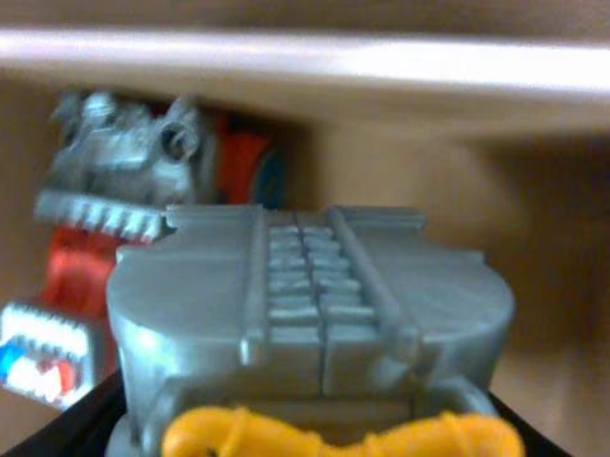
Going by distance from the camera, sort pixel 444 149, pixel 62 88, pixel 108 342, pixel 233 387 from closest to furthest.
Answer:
pixel 233 387 → pixel 108 342 → pixel 62 88 → pixel 444 149

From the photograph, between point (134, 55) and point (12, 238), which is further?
point (12, 238)

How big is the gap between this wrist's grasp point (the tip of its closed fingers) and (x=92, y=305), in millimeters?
56

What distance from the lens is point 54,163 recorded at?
0.13m

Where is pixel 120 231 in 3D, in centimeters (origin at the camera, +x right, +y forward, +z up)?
(-5.4, 11.7, -0.1)

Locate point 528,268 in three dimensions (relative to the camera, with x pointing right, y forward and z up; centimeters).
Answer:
(7.7, 14.8, -1.4)

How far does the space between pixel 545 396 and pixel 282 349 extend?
0.447 ft

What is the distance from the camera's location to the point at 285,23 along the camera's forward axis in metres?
0.16

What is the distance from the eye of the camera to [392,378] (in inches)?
2.35

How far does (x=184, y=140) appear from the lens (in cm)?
11.7

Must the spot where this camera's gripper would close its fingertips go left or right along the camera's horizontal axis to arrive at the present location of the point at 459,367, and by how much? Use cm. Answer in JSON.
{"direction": "right", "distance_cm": 3.0}

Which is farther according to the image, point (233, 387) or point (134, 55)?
point (134, 55)

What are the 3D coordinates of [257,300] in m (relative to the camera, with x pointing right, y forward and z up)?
(-0.007, 0.062, -0.011)

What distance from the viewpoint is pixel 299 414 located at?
0.06 metres

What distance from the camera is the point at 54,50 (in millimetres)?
82

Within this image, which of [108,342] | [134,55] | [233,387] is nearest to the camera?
[233,387]

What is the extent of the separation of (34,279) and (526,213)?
0.17m

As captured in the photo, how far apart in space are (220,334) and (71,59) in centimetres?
7.1

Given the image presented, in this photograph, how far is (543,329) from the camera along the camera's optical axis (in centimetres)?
14.9

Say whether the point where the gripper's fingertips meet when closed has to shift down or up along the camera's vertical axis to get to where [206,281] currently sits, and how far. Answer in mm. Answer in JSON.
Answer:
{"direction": "up", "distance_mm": 26}

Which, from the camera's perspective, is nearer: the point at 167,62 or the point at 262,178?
the point at 167,62

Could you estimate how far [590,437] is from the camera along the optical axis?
148 millimetres

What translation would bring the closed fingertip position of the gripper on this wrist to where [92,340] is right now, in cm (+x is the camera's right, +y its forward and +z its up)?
(-4.7, 0.7, 0.6)

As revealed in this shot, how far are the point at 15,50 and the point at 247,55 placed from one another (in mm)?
54

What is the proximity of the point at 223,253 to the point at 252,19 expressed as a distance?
0.13 metres

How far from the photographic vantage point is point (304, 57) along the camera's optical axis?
0.232 ft

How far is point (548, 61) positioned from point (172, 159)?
0.09 meters
